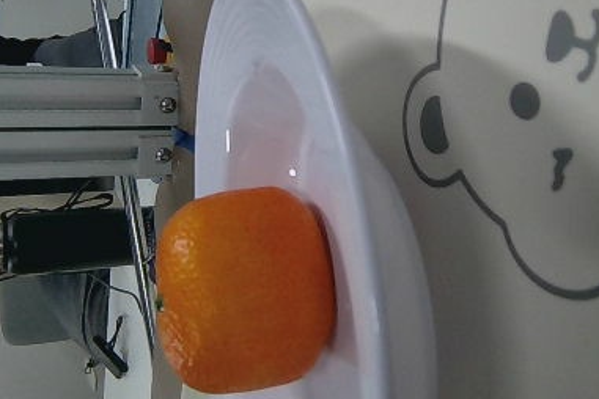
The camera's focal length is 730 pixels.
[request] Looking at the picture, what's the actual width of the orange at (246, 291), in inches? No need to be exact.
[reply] roughly 2 in
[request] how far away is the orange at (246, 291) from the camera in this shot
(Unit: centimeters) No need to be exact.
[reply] roughly 20 cm
